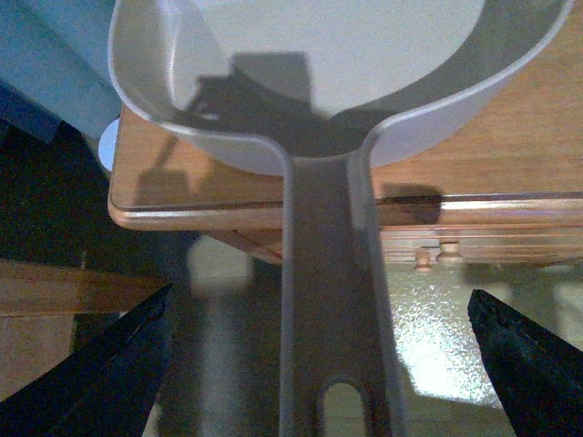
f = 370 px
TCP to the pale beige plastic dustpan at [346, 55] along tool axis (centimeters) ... 15
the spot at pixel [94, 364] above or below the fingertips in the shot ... below
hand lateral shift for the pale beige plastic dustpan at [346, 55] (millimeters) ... right by 23
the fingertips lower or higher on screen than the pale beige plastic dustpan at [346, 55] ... lower
